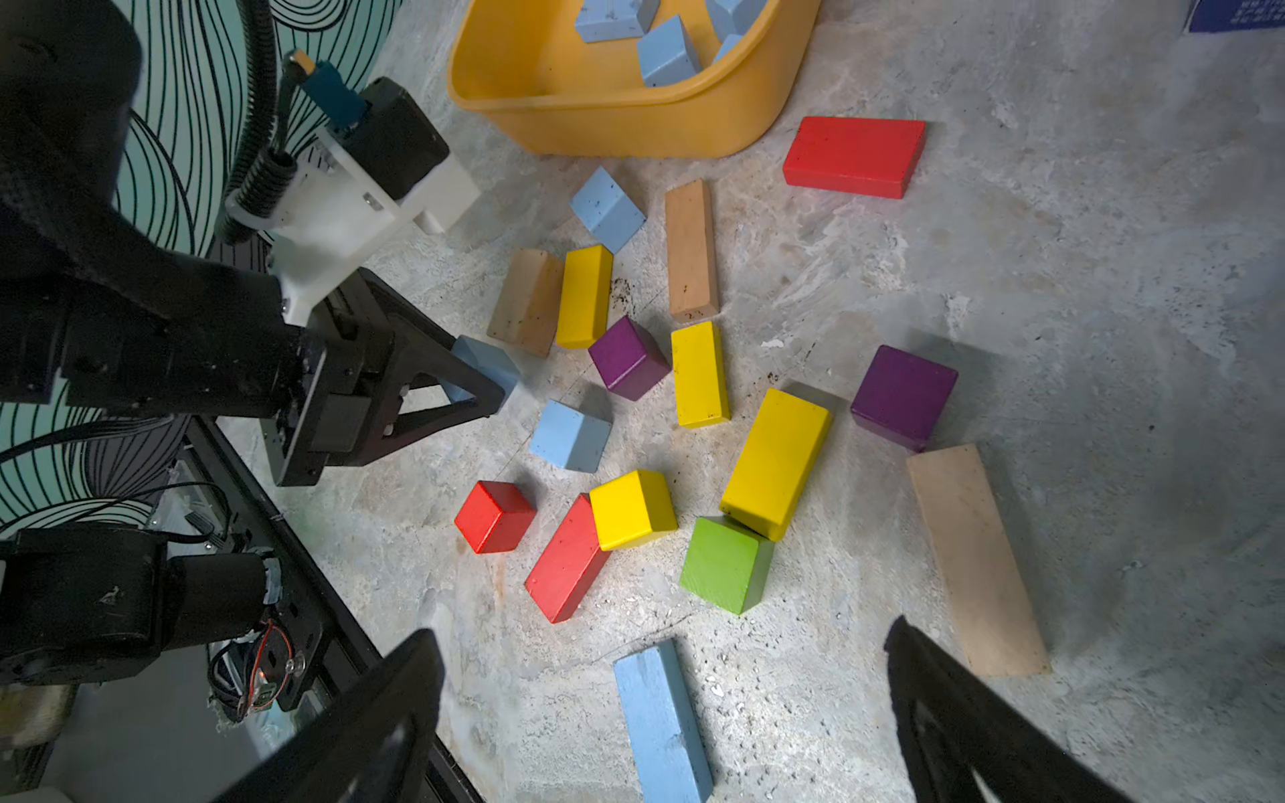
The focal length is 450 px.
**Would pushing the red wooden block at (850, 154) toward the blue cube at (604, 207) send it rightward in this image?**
No.

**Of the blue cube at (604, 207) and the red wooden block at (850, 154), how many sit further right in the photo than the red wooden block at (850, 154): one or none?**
None.

